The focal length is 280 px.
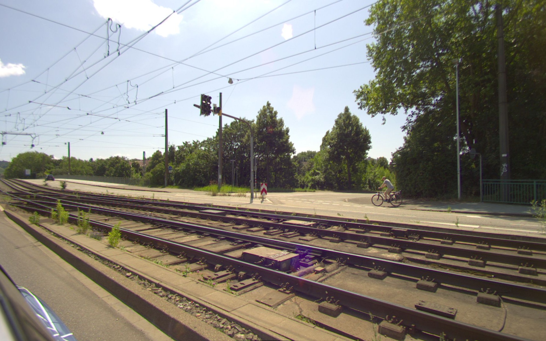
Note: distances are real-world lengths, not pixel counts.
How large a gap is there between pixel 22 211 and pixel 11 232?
20.8 feet

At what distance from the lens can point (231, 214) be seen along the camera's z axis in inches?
440

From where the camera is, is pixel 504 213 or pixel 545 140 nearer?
pixel 504 213

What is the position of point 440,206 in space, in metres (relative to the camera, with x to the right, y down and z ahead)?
(9.36, 1.94, 15.42)

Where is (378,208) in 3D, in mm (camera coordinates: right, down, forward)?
(5969, 2074, 15460)

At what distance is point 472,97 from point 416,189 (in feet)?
24.2

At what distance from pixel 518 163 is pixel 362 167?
101 ft

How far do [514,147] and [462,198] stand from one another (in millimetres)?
4644

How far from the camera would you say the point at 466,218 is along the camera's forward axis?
10984mm

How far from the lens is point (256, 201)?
1772 centimetres

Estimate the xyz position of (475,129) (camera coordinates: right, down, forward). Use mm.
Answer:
(14671, -2787, 20155)

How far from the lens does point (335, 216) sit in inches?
451

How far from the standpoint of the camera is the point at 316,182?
41.5 m

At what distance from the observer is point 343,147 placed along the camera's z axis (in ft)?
134

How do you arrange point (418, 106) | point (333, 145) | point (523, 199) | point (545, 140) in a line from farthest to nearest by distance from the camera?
point (333, 145), point (418, 106), point (545, 140), point (523, 199)

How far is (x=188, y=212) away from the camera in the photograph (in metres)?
12.4

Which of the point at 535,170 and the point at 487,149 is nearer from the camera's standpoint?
the point at 535,170

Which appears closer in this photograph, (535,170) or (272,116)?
(535,170)

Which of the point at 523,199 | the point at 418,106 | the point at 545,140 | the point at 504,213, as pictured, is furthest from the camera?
the point at 418,106

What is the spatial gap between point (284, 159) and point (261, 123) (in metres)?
8.50

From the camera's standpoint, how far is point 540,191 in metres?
15.7

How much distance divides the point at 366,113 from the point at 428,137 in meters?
7.04

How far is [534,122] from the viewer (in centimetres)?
2078
